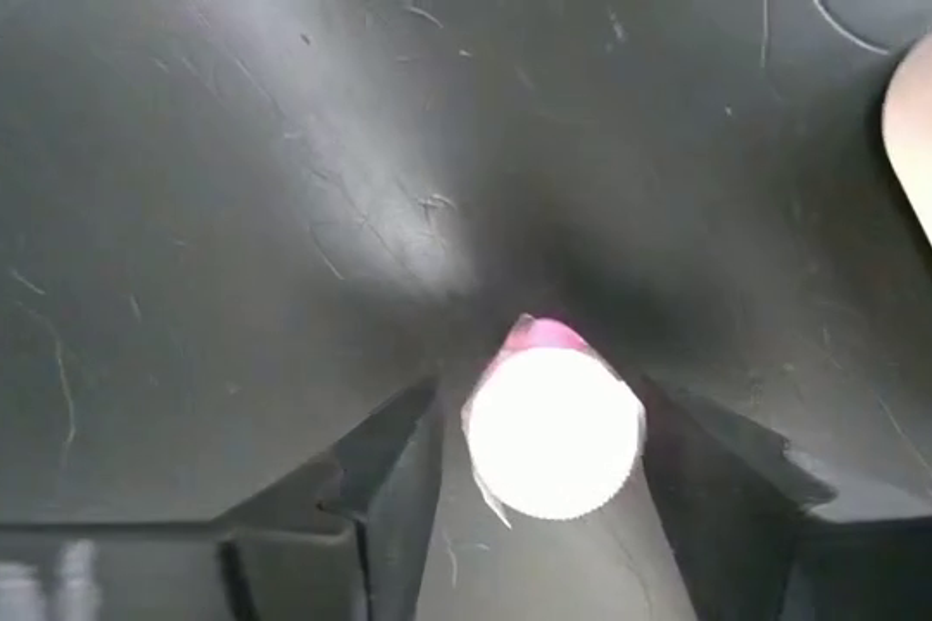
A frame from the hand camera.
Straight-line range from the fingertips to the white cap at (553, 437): 1.9 centimetres.
